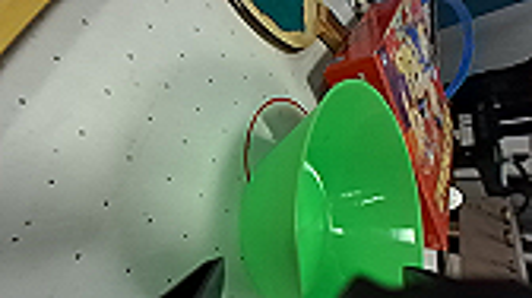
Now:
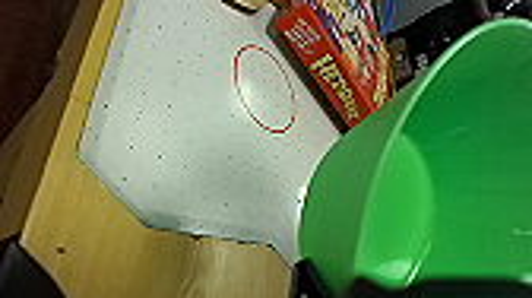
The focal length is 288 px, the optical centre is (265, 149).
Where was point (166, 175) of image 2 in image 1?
out of view
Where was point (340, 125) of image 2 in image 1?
hidden
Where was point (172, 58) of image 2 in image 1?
[141, 114]
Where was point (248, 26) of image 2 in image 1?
[284, 70]
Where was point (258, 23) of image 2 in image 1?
[298, 67]
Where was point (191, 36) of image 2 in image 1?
[189, 78]
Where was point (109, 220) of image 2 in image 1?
out of view
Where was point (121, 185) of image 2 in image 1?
out of view
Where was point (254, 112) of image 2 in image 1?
hidden
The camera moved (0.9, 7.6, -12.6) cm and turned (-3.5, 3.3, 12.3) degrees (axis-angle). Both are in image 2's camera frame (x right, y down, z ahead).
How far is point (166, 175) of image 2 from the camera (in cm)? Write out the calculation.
Match in image 1: out of view, so can't triangulate
Estimated depth ≈ 24.7 cm
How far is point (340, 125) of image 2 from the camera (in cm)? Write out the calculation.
Match in image 1: hidden, so can't triangulate
Estimated depth ≈ 53.7 cm
